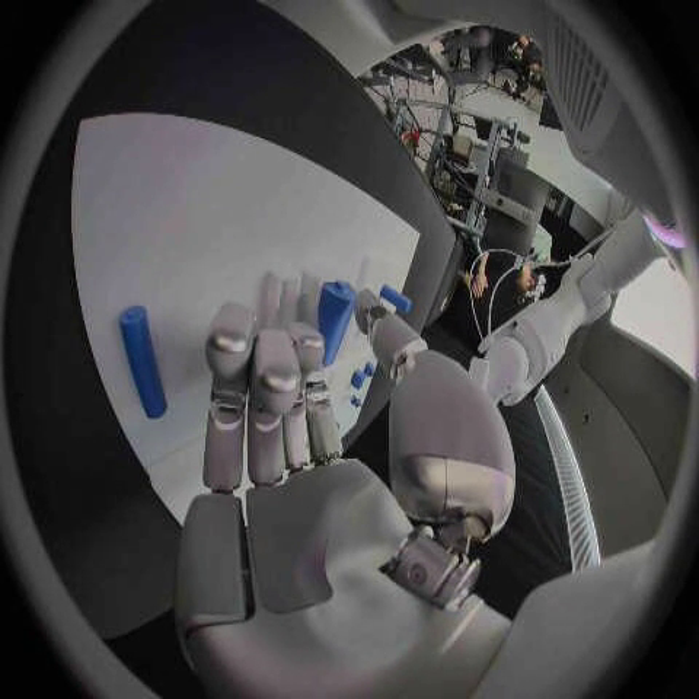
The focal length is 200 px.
Judging by eye, the surface at [374, 197] is 6.9 inches from the camera.
From where the picture was taken, the surface at [224, 208] is about 3.3 inches away.
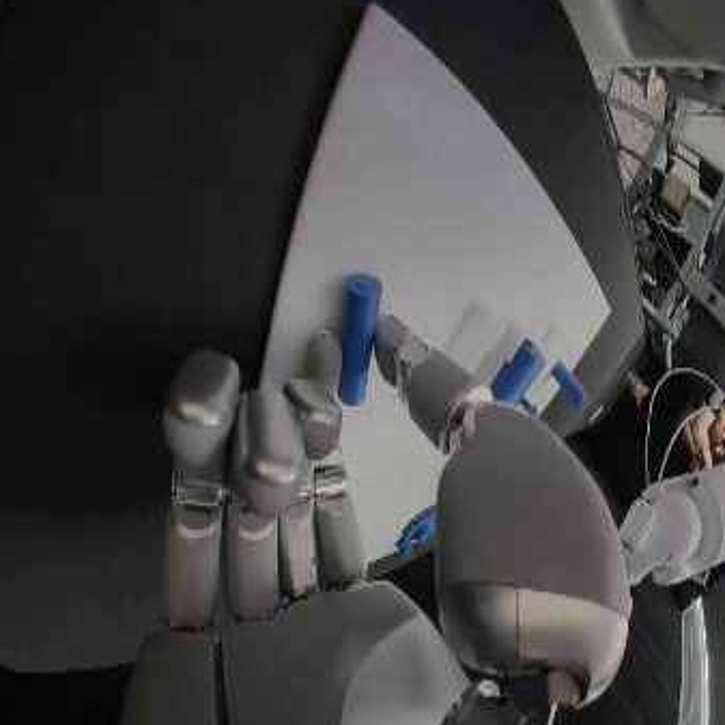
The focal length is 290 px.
Judging by eye, the surface at [194, 612] is 2.6 inches from the camera.
From where the picture was taken, the surface at [498, 125] is about 4.2 inches away.
